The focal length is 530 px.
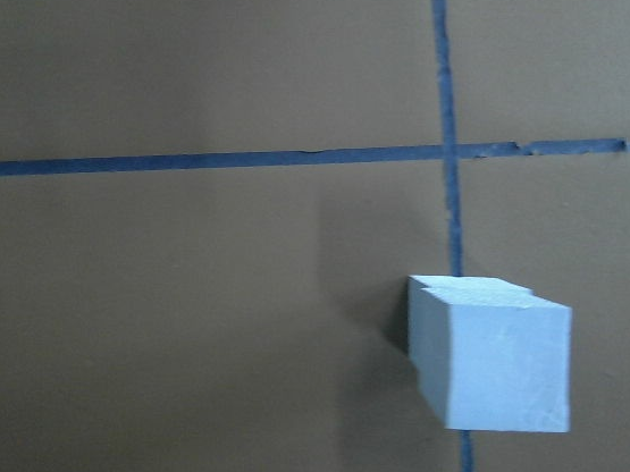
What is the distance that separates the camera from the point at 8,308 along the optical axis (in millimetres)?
349

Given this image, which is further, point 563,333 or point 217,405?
point 217,405

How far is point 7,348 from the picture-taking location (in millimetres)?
351

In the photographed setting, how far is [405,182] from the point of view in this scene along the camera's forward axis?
1.170 ft

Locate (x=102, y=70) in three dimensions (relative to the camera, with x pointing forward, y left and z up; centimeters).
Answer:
(34.2, 13.9, 10.8)

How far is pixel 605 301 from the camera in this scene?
0.368m

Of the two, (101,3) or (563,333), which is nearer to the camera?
(563,333)

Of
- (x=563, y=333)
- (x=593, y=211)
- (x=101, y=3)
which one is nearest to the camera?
(x=563, y=333)

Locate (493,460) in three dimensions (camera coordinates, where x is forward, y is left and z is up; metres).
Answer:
(0.372, -0.125, -0.157)

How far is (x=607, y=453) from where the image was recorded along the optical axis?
0.376m

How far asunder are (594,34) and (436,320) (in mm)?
231

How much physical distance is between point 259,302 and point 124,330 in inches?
3.66

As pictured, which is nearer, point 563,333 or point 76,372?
point 563,333

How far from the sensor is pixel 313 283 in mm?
358

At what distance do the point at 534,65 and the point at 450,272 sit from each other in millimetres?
151

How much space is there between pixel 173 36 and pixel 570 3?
0.870ft

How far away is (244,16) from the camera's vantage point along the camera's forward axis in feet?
1.129

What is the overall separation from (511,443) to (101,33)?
0.393 metres

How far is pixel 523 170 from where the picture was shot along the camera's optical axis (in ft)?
1.180

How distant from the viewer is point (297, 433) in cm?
36.4

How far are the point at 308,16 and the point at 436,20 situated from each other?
0.280ft

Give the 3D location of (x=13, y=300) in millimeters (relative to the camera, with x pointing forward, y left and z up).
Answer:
(349, 201, -43)

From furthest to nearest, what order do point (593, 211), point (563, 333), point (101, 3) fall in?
1. point (593, 211)
2. point (101, 3)
3. point (563, 333)
